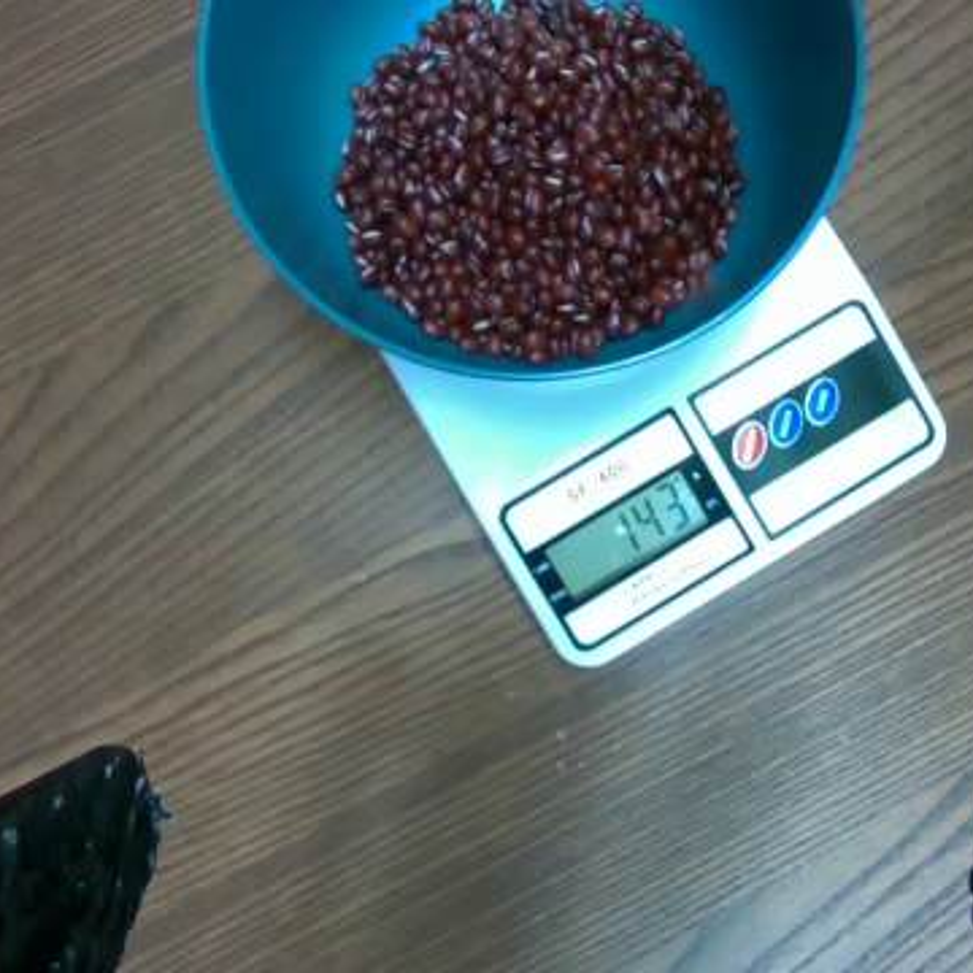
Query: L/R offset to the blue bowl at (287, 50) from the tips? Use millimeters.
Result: Around 83 millimeters left.
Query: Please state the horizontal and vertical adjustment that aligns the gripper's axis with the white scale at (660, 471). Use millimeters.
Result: The gripper should go 26 millimeters right and 51 millimeters down.
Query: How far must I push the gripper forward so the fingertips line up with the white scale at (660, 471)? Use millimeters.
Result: About 194 millimeters.
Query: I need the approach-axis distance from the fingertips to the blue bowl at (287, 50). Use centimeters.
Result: Estimated 20.5 centimeters.
